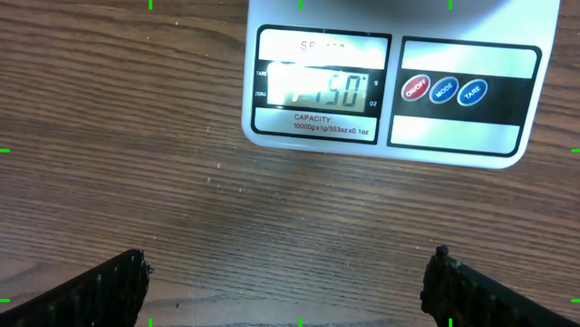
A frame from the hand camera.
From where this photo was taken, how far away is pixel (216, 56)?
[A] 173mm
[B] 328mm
[A] 173mm
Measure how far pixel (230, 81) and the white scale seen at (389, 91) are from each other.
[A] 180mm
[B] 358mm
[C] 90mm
[C] 90mm
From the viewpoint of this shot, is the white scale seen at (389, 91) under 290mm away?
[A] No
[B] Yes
[B] Yes
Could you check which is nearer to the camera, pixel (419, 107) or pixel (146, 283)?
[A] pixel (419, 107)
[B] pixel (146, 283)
[B] pixel (146, 283)
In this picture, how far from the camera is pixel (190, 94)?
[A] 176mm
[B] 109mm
[A] 176mm
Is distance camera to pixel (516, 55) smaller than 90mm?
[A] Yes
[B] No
[B] No
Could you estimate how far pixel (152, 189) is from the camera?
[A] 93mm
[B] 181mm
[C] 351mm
[B] 181mm
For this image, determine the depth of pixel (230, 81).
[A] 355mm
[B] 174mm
[B] 174mm
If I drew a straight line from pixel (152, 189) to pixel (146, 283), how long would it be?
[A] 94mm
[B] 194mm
[A] 94mm
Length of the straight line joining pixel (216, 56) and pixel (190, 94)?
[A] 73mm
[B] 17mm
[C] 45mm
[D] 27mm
[D] 27mm
